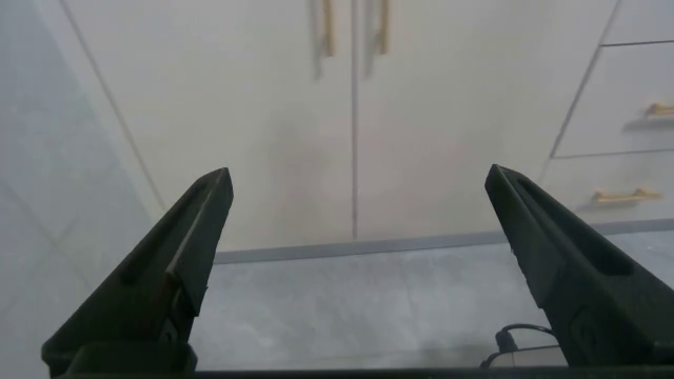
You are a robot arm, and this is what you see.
What distance is there between the double cabinet doors at x=353, y=116 and the spot at pixel x=469, y=132?
About 23.1 centimetres.

What distance is there between the spot at pixel x=32, y=88 and the spot at pixel x=580, y=186?
About 103.4 centimetres.

What distance is there between the spot at pixel x=588, y=93 and the spot at pixel x=411, y=335?
About 59.9 centimetres.

What distance is there between the spot at pixel x=308, y=111 and the spot at pixel x=389, y=322?
About 50.7 centimetres.

In this photo, does the spot at pixel x=469, y=132 lie less than 33 centimetres from the point the shot was taken from?
No.

What's the camera's distance to the double cabinet doors at x=353, y=116?
About 61.6 centimetres.

